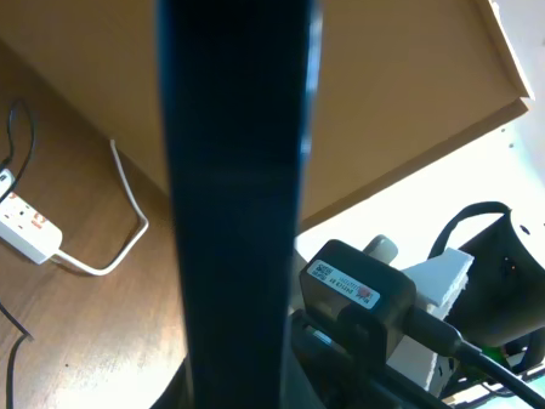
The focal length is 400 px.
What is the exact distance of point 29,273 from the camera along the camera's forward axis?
1.764ft

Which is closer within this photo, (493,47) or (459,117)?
(493,47)

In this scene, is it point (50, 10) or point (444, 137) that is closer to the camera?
point (50, 10)

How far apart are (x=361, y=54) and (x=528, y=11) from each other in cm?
217.0

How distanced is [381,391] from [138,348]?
547 mm

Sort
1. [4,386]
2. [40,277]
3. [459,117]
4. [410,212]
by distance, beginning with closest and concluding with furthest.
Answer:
[4,386]
[40,277]
[459,117]
[410,212]

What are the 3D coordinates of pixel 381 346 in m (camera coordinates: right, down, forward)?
(0.043, 0.057, 0.159)

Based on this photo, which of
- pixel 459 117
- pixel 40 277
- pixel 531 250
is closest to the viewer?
pixel 531 250

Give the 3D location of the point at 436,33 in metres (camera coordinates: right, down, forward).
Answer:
(0.320, -0.335, 0.780)

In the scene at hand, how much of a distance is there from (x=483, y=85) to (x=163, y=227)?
0.756 m

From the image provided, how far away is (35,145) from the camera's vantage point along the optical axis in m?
0.692

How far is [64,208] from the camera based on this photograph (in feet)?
2.176

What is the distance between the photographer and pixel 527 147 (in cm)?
260.5

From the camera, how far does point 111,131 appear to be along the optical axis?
0.894 metres

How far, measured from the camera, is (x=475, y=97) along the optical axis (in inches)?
33.68

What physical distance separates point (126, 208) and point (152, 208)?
84 mm

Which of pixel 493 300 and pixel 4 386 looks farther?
pixel 4 386

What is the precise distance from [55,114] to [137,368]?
0.531 meters

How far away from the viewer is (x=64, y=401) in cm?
48.1

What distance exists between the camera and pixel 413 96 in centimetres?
85.4

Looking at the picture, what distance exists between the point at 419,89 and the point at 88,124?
28.68 inches

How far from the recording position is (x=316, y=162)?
93.7 cm

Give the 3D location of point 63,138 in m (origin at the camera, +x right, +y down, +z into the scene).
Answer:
(-0.417, -0.131, 0.765)
